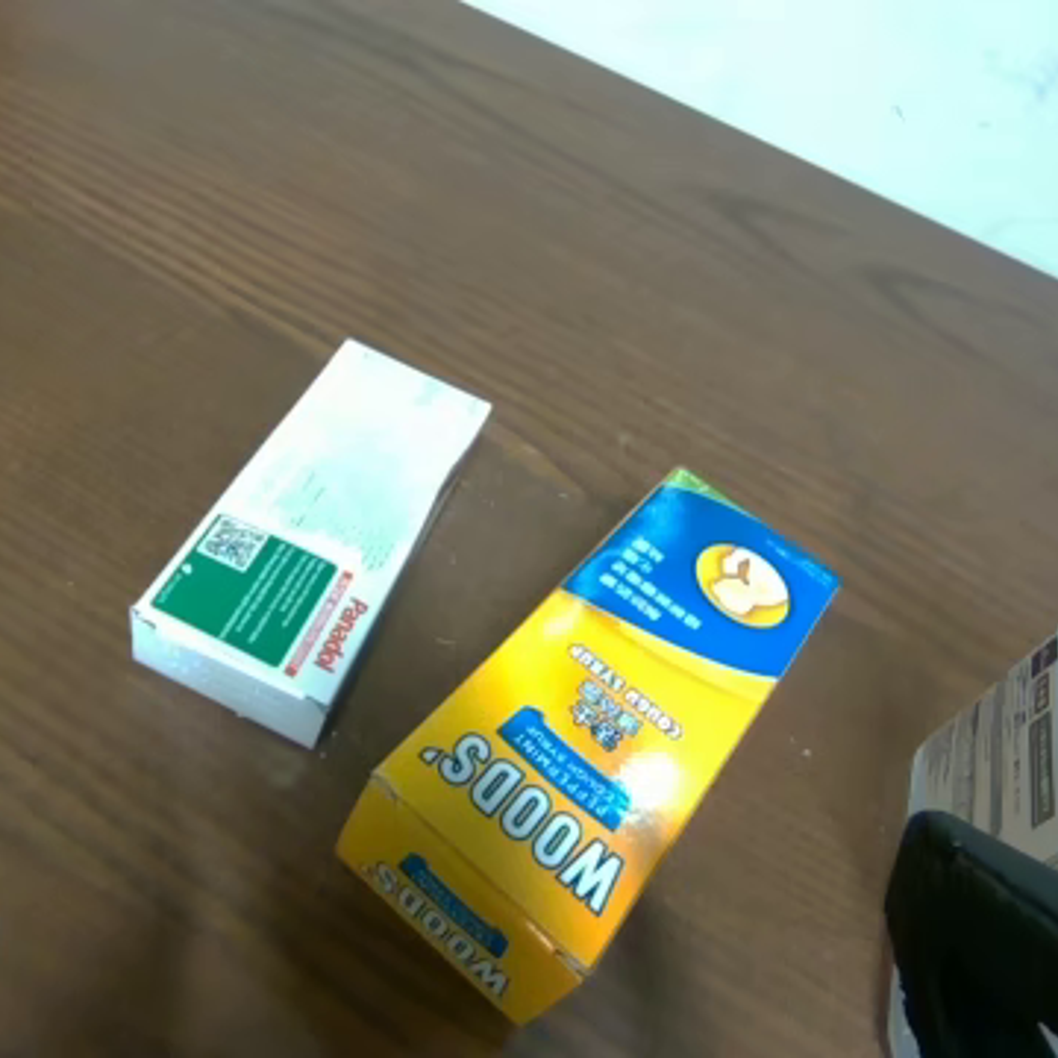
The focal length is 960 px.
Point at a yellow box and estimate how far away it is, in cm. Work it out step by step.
Location: (530, 803)
Opposite edges: (485, 662), (691, 808)
Apparent span = √((691 - 485)² + (808 - 662)²) = 252 px
Real span ≈ 5.4 cm
Depth = focal length × real span / apparent span = 960 × 5.4 / 252 = 20.6 cm
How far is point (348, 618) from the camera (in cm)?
23.4
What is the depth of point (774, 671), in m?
0.236
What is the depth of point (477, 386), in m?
0.342
